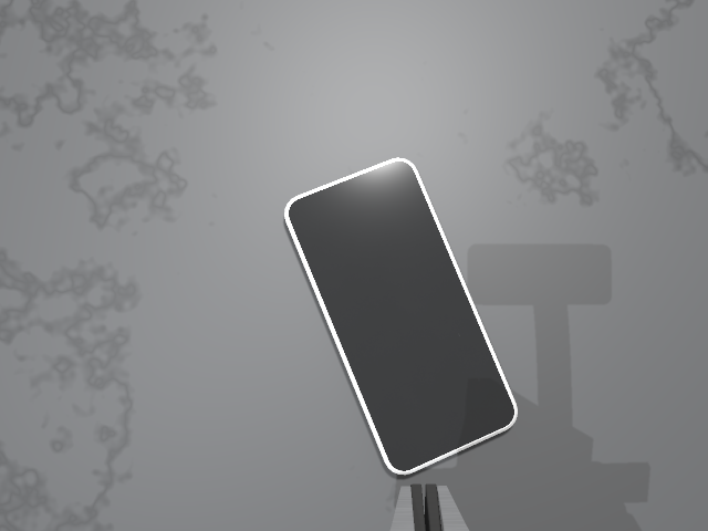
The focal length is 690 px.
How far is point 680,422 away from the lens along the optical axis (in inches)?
13.07

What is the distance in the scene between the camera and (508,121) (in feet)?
1.128

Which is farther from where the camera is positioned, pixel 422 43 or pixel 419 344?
pixel 422 43

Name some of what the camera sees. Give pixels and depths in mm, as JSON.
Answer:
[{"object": "phone", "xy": [401, 315], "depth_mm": 324}]

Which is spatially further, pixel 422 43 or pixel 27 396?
pixel 422 43

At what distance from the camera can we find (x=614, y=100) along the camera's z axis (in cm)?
34.7

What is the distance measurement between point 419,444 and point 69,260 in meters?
0.185

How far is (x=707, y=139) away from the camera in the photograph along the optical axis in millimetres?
347

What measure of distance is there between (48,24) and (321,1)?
0.132 m

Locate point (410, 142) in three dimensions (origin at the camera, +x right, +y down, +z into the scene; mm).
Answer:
(29, -62, 341)

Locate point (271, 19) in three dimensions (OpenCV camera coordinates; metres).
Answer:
(-0.041, -0.123, 0.344)

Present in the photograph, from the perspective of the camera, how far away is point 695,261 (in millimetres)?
340

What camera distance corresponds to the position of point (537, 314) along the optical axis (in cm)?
33.5

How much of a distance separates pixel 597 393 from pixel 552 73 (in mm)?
164

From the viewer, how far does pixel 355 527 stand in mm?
322

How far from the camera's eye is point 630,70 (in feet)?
1.145

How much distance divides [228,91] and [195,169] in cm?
4.2
